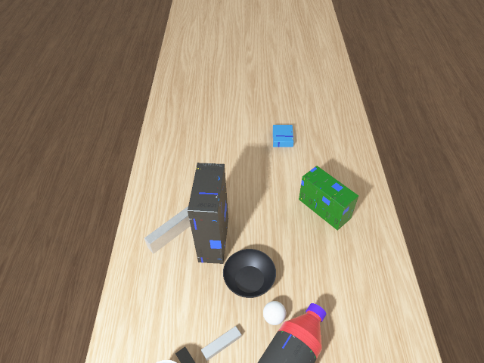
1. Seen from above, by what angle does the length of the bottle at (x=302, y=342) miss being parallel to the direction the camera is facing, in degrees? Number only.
36
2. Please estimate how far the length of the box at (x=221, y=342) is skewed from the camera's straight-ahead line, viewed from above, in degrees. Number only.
57
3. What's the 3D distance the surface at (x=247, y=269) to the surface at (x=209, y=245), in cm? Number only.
9
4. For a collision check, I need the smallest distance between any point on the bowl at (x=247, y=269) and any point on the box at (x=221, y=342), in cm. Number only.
5
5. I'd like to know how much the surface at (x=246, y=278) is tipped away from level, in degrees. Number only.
0
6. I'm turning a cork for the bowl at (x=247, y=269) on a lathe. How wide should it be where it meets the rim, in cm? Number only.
9
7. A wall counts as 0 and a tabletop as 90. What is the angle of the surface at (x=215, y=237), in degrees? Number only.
0
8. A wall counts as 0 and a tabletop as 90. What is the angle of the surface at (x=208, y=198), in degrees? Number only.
90
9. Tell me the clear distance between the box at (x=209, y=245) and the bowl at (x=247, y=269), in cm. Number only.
1
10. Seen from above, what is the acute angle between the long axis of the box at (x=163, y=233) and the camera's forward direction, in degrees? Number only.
47
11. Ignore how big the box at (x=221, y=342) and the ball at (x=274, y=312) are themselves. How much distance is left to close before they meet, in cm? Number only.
5
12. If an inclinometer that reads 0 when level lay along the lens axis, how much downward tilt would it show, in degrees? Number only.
50
